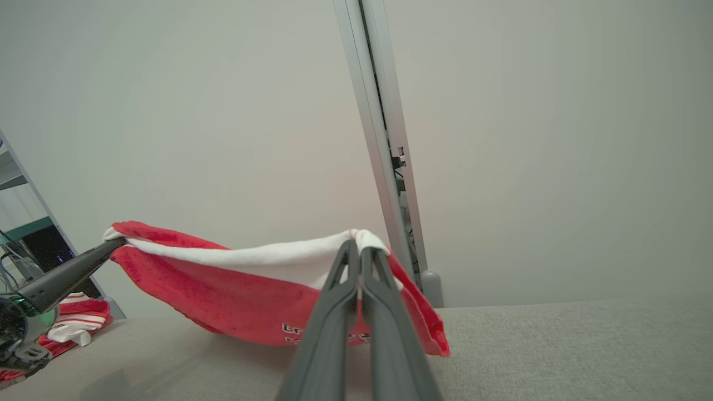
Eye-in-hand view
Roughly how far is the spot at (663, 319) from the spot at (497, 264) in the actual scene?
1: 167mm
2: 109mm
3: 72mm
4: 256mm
4
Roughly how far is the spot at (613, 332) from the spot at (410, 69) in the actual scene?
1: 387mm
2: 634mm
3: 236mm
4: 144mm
1
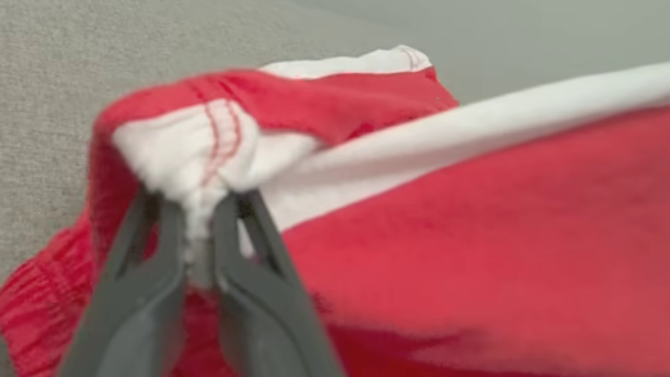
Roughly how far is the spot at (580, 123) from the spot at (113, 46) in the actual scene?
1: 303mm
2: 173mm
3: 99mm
2
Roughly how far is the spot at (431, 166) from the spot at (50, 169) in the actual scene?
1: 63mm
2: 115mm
2
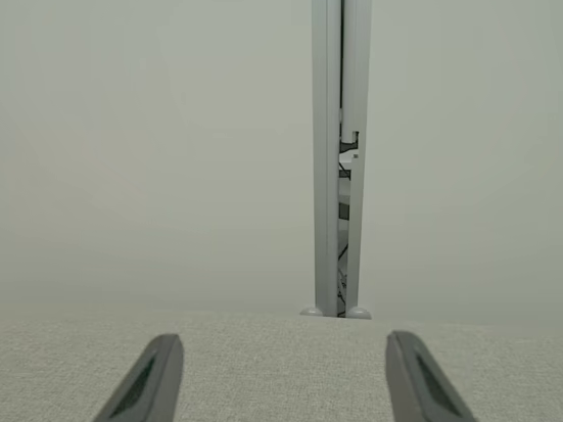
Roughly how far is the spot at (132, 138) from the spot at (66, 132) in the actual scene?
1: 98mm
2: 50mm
1
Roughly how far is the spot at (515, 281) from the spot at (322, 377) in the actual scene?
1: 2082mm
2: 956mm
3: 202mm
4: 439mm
4
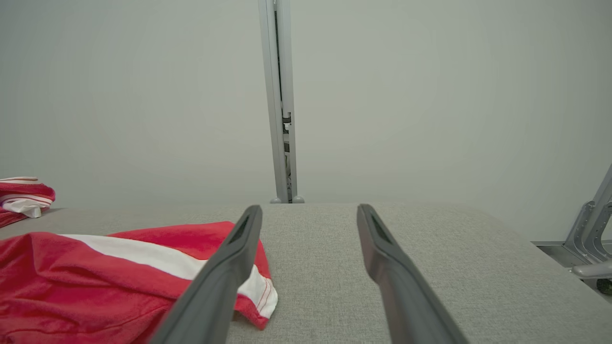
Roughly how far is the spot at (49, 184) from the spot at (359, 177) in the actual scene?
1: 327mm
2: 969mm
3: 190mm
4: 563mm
2
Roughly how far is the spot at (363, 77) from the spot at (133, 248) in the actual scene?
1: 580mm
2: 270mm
1
